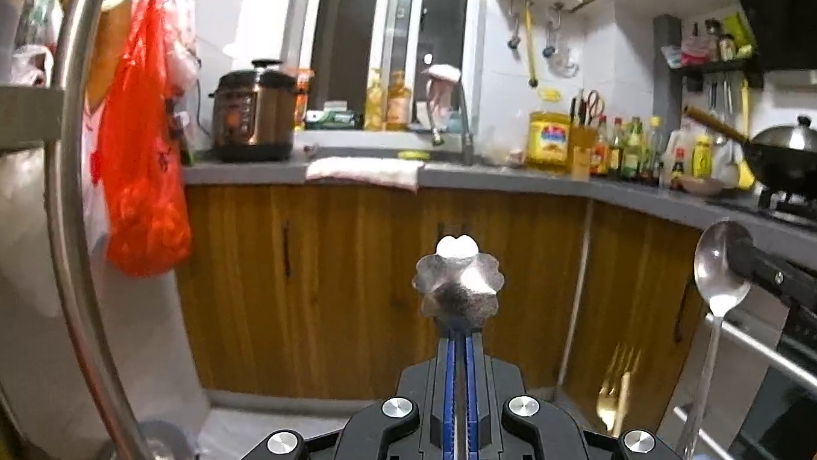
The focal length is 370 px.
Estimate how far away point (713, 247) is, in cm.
18.1
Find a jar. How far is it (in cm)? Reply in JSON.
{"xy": [546, 126], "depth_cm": 132.4}
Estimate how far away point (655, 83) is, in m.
1.29
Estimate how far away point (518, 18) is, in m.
1.35
